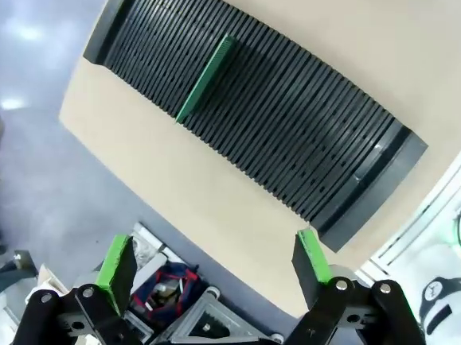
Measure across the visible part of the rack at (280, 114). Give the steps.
Actual size ≈ 17.9 cm
Opposite edges: (208, 145), (291, 40)
Size in pixels = sqrt((291 - 208)^2 + (145 - 40)^2) = 134 px
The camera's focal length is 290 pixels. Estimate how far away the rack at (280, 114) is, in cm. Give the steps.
Distance = focal length * actual size / size in pixels = 290 * 17.9 / 134 = 38.7 cm
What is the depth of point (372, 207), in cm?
31.0
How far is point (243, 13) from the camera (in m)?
0.34
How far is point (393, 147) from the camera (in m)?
0.30
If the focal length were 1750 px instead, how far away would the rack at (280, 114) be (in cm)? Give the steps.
Distance = focal length * actual size / size in pixels = 1750 * 17.9 / 134 = 233.8 cm
